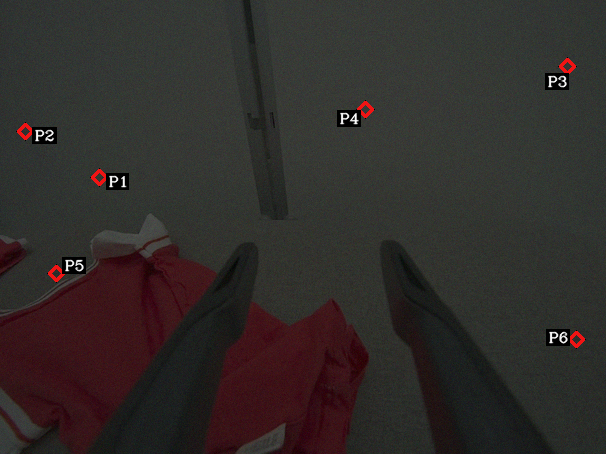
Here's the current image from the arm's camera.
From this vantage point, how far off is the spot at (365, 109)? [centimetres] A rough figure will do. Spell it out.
Sixty-seven centimetres
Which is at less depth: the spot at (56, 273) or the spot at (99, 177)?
The spot at (56, 273)
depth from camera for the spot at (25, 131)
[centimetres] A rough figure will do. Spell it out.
Eighty-three centimetres
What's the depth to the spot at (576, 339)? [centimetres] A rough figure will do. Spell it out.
Twenty-five centimetres
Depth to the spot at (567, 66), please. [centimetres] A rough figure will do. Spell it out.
Fifty-eight centimetres
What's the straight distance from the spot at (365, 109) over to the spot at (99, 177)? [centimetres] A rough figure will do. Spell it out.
Seventy-four centimetres
